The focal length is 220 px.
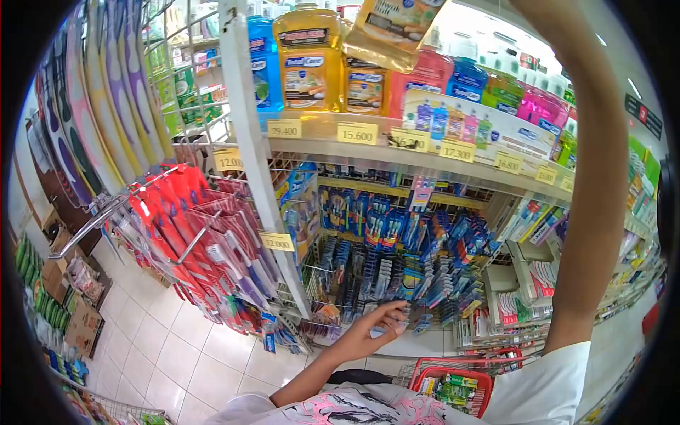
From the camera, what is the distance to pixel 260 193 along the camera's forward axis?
9.08 inches

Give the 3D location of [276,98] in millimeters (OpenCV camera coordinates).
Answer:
(-100, -165, 286)

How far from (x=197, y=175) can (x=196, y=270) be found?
0.139m

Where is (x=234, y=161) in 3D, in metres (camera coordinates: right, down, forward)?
(-0.125, -0.054, 0.225)

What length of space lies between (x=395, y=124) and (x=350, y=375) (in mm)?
669

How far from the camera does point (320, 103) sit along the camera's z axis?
264mm

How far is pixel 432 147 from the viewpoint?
25.6 centimetres

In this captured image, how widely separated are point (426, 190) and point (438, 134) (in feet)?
1.174

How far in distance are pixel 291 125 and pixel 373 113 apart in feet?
0.389

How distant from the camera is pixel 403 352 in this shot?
47.55 inches

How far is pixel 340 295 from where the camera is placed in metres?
1.224

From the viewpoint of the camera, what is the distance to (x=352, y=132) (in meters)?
0.268

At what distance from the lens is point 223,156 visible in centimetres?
22.3

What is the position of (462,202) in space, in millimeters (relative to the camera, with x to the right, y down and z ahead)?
(464, -26, 758)

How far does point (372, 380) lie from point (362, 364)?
93.1 cm

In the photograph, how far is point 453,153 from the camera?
255 mm

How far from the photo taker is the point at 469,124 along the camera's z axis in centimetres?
23.0
